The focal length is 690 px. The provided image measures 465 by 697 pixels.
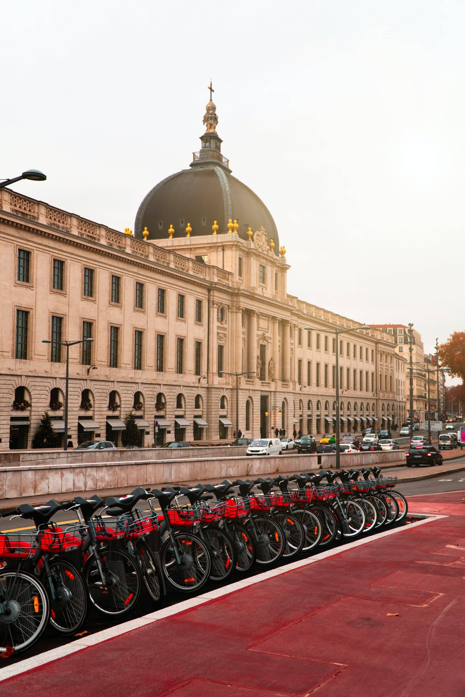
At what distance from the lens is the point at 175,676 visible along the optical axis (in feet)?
19.0

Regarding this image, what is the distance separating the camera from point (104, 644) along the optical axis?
659 centimetres

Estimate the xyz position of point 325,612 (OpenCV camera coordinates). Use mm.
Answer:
(1052, 2971, 7754)

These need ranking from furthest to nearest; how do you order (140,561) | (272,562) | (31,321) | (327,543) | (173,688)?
(31,321), (327,543), (272,562), (140,561), (173,688)

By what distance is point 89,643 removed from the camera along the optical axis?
6.63 meters

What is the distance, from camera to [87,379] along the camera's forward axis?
52.0 metres

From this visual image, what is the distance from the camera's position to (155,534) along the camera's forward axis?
8445mm

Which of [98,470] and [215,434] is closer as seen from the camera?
[98,470]

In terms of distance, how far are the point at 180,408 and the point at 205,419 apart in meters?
5.19

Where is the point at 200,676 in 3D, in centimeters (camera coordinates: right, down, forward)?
(-27, 276, 579)

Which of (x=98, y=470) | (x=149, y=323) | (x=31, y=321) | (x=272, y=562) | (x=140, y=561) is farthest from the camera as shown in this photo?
(x=149, y=323)

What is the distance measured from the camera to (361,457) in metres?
40.5

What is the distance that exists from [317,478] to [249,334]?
67.2 meters

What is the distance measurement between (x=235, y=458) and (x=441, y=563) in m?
19.3

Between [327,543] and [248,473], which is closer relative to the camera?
[327,543]

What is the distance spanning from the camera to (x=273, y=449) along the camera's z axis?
5084cm

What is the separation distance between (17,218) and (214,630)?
42.5 metres

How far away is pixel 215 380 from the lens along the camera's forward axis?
70688 millimetres

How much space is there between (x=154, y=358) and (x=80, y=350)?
33.4 ft

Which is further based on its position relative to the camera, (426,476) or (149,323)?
(149,323)

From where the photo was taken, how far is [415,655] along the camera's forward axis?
6352mm

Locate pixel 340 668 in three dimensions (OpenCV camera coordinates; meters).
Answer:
(0.94, 2.79, 6.02)

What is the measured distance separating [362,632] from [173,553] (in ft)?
8.53
